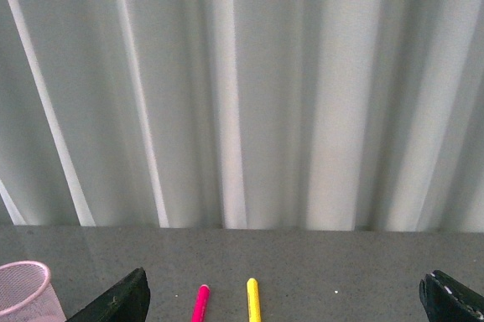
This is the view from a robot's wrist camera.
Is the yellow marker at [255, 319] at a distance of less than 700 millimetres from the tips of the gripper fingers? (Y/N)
Y
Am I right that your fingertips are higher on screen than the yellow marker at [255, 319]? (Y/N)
Y
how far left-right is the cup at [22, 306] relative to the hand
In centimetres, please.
Left 23.9 centimetres
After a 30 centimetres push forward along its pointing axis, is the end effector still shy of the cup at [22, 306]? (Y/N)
N
